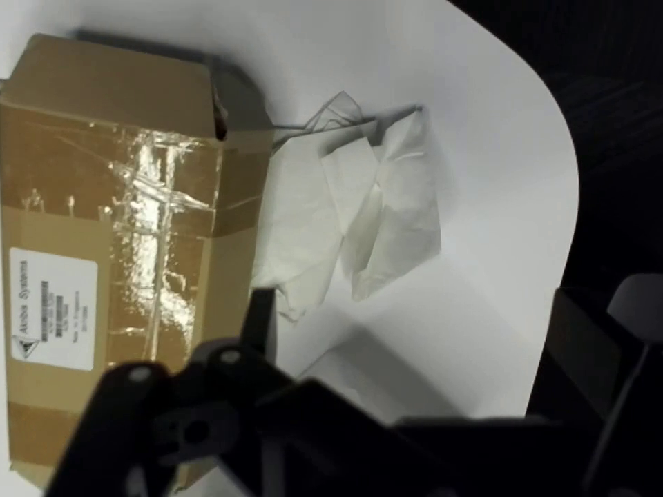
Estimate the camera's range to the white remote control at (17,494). I can't answer that: there isn't a white remote control in the photo.
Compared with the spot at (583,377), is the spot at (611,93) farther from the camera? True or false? true
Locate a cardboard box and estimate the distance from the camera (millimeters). (122,242), 283mm
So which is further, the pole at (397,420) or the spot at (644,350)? I'd need a view that shows the pole, and this one doesn't.
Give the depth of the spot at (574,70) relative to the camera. I'd estimate 1160mm.
